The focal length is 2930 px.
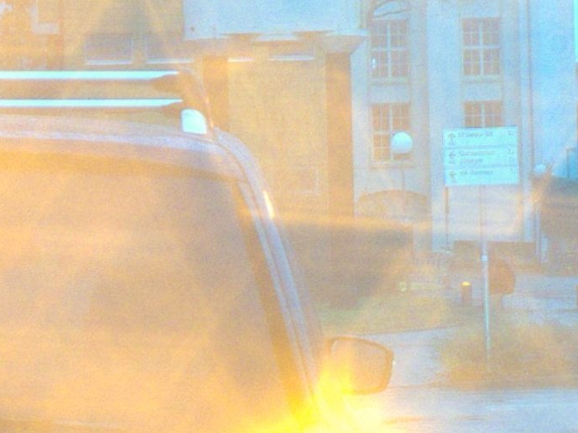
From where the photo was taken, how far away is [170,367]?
474 cm

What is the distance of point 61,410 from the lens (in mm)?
4766

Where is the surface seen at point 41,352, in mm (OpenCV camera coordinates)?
(-404, 221, 4775)

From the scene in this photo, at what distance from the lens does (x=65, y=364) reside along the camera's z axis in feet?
15.6

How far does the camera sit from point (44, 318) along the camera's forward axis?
4771 mm

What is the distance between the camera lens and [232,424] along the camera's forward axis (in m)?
4.68

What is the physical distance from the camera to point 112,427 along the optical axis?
4730 mm

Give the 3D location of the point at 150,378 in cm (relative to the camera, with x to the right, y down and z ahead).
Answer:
(-23, 26, 475)

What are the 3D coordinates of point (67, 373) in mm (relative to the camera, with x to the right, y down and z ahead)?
(-361, 255, 4754)

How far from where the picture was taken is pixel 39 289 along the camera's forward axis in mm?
4740

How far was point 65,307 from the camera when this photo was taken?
4.74 metres

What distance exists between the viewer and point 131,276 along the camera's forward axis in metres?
4.78
